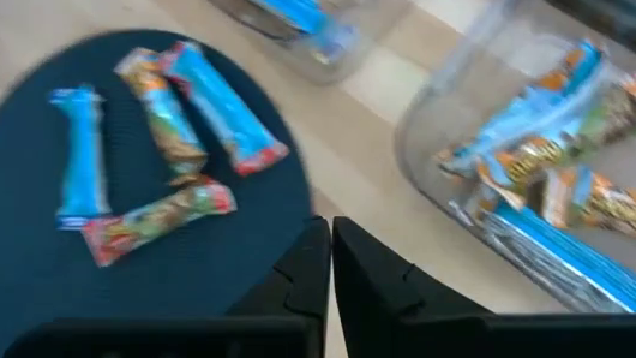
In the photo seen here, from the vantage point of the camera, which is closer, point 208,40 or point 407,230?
point 407,230

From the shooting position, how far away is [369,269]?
7.4 centimetres

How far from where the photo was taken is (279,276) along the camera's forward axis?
0.070 meters

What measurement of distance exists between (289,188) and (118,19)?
245 mm

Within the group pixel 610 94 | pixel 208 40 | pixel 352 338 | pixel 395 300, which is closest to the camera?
pixel 395 300

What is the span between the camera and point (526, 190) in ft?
0.817

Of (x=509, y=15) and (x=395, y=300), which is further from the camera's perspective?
(x=509, y=15)

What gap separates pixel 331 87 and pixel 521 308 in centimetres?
20.7

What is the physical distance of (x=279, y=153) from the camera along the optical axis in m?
0.308

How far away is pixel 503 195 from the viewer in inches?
9.52

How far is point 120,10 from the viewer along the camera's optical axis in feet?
1.205

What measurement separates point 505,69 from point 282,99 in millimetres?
169

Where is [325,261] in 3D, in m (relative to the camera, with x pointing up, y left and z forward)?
(-0.016, -0.001, 0.078)

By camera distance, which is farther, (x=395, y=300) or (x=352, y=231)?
(x=352, y=231)

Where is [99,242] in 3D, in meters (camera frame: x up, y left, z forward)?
(-0.053, 0.185, 0.321)

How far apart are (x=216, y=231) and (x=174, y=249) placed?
0.041m

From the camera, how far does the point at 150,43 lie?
35.0 cm

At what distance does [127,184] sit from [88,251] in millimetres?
70

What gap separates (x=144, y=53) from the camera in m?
0.331

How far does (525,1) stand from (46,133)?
17.01 inches

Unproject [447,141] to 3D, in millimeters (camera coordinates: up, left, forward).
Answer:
(28, -94, 289)

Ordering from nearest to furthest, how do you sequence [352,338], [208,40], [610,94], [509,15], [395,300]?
1. [395,300]
2. [352,338]
3. [610,94]
4. [509,15]
5. [208,40]

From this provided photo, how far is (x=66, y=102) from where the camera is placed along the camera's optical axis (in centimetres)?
33.9
